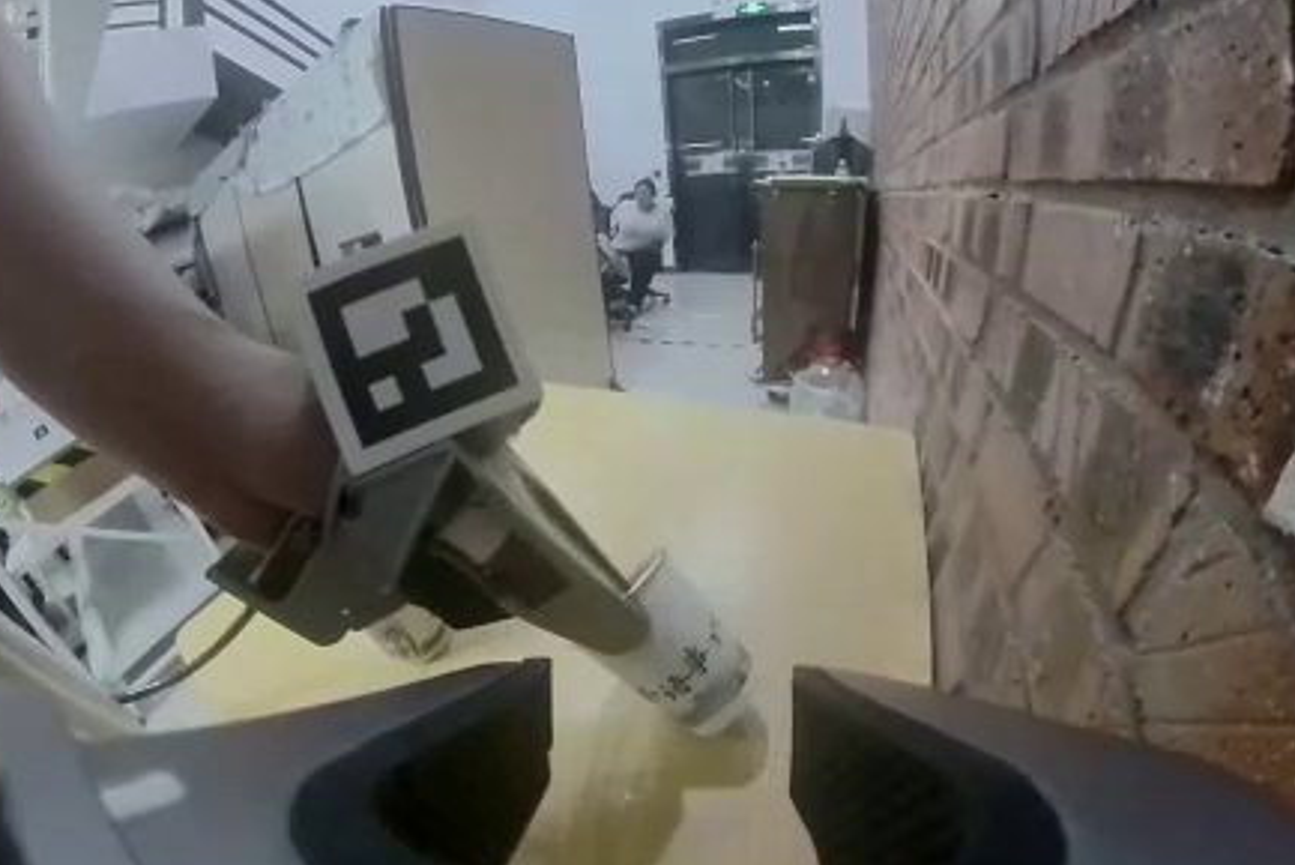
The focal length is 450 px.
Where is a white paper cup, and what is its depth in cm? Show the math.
Pixel: (689, 668)
Opposite edges: (640, 692), (716, 616)
Apparent span = √((716 − 640)² + (692 − 616)²) = 107 px
True span ≈ 5.4 cm
Depth = focal length × true span / apparent span = 450 × 5.4 / 107 = 22.7 cm
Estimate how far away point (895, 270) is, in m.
0.932
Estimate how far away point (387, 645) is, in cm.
28.7
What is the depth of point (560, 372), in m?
2.149
